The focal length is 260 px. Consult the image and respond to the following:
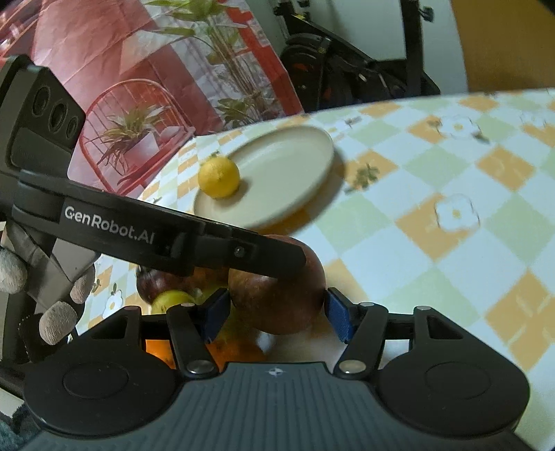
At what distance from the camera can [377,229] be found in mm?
208

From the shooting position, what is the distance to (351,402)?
1.73 inches

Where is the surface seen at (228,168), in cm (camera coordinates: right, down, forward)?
(-5.9, -7.6, 31.2)

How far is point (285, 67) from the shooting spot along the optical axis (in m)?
1.096

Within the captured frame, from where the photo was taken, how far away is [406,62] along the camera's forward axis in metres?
0.672

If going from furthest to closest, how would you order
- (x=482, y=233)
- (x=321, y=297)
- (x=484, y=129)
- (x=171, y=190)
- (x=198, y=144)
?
1. (x=198, y=144)
2. (x=171, y=190)
3. (x=484, y=129)
4. (x=482, y=233)
5. (x=321, y=297)

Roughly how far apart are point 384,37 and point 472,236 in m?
1.174

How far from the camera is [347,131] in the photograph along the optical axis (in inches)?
12.95

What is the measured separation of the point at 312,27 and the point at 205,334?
1.148 m

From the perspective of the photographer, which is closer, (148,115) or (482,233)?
(482,233)

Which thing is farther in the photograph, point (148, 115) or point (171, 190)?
point (148, 115)

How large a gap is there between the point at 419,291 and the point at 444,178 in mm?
119

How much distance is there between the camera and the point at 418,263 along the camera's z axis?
0.170 meters

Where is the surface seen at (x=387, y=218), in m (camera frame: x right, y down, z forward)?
(0.097, -0.010, 0.210)

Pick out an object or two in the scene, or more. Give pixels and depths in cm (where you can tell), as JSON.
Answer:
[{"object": "dark red fruit", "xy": [153, 281], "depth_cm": 22.9}, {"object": "orange fruit", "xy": [239, 350], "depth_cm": 15.1}, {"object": "yellow-green fruit", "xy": [170, 300]}]

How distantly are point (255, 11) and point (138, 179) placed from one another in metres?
1.072

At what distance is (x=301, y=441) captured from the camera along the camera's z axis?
35mm

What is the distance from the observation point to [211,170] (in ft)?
1.021
